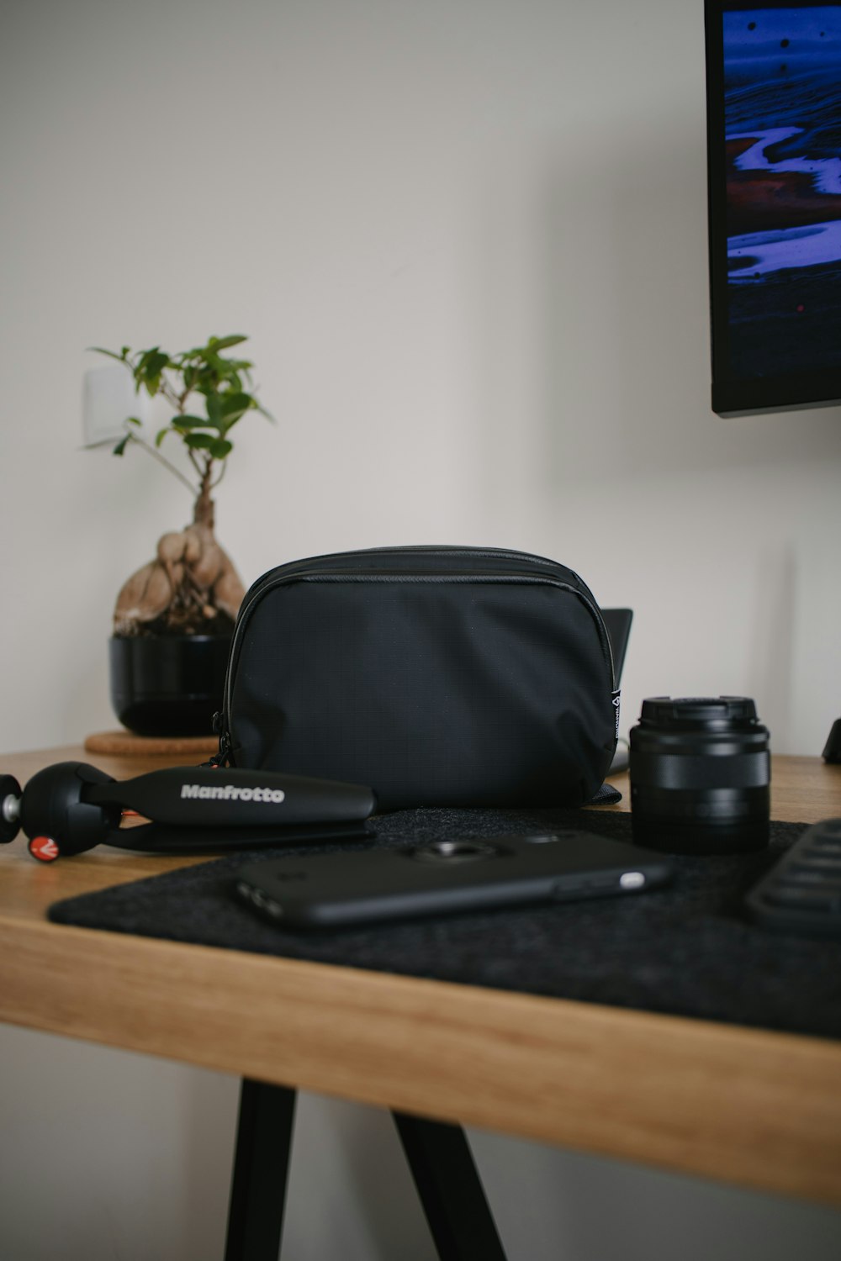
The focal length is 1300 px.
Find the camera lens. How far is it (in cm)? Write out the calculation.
Pixel: (700, 776)
Edges: (692, 696), (707, 852)
Apparent span = sqrt((707 - 692)**2 + (852 - 696)**2) = 157 px
Physical span ~ 6.4 cm
Depth = focal length * physical span / apparent span = 1300 * 6.4 / 157 = 53.0 cm
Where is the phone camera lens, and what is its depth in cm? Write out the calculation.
Pixel: (452, 852)
Edges: (411, 854), (495, 850)
Apparent span = sqrt((495 - 411)**2 + (854 - 850)**2) = 84 px
Physical span ~ 3.2 cm
Depth = focal length * physical span / apparent span = 1300 * 3.2 / 84 = 49.5 cm
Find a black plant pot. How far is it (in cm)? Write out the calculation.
Pixel: (168, 683)
Edges: (111, 688), (224, 675)
Apparent span = sqrt((224 - 111)**2 + (688 - 675)**2) = 114 px
Physical span ~ 8.5 cm
Depth = focal length * physical span / apparent span = 1300 * 8.5 / 114 = 96.9 cm
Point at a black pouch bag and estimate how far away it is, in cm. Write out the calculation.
Pixel: (425, 676)
Edges: (229, 665), (614, 695)
Apparent span = sqrt((614 - 229)**2 + (695 - 665)**2) = 386 px
Physical span ~ 19.2 cm
Depth = focal length * physical span / apparent span = 1300 * 19.2 / 386 = 64.7 cm
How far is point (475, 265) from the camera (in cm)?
102.5
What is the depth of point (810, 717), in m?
0.902
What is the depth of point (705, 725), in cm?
52.6
